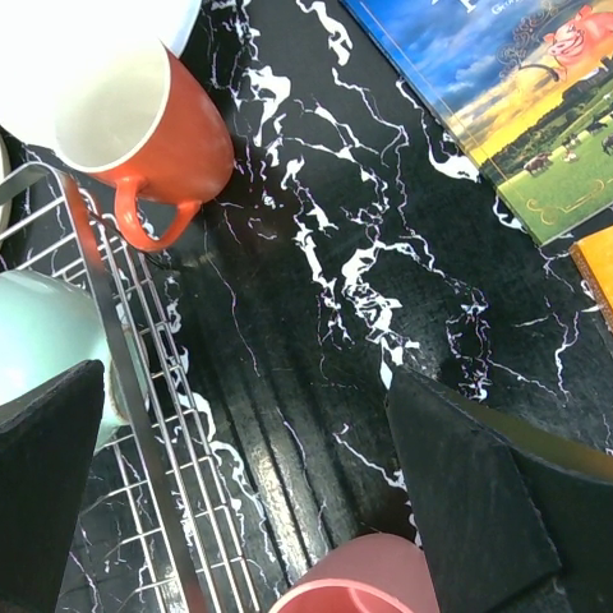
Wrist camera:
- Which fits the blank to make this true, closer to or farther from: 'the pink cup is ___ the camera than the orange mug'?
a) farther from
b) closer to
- b
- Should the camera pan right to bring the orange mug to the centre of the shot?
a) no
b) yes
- a
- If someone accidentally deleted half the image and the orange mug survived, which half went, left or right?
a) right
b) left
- a
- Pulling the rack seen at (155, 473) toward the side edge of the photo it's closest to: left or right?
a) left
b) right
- a
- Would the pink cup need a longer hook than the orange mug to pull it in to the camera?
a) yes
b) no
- b
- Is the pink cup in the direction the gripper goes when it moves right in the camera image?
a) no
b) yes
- b
